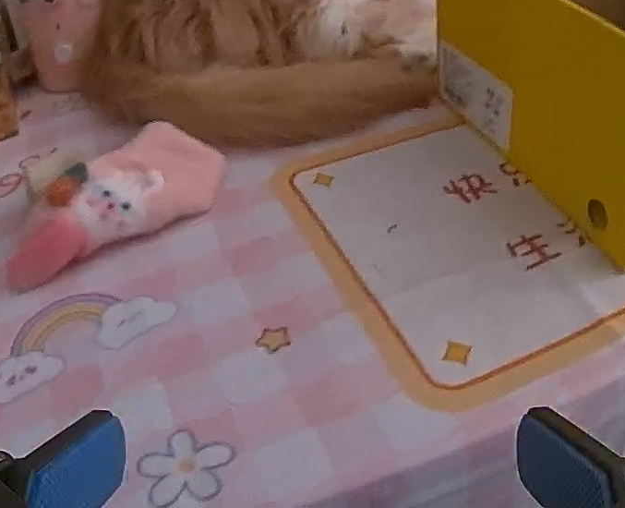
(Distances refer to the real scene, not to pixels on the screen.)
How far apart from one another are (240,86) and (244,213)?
0.327 ft

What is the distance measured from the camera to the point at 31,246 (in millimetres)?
350

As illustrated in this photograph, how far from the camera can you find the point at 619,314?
0.31 meters

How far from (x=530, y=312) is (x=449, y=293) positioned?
41 mm

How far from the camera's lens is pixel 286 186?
1.350ft

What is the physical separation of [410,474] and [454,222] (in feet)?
0.52

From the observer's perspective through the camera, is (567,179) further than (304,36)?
No

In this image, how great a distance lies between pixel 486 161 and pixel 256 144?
14.8 cm

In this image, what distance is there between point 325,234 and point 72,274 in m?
0.14

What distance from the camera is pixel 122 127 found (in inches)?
19.44

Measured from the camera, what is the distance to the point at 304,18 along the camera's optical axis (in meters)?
0.47

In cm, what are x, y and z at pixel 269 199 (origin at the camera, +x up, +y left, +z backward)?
(3.2, 2.5, -40.4)

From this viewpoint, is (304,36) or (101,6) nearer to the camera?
(304,36)

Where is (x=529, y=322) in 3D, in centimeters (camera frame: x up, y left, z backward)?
(-3.2, -10.1, -30.9)

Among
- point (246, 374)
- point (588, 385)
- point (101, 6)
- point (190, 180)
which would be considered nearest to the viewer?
point (588, 385)

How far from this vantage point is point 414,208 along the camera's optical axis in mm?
384

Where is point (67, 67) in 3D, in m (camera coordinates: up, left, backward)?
(0.155, 0.205, -0.538)

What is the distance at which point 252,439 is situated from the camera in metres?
0.28

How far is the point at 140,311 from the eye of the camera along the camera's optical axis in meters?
0.34

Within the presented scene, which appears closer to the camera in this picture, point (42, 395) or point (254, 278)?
point (42, 395)

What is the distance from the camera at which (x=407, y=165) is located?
41.6 cm

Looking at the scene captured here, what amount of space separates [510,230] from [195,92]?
0.22 m

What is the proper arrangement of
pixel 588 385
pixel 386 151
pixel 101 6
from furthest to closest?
1. pixel 101 6
2. pixel 386 151
3. pixel 588 385
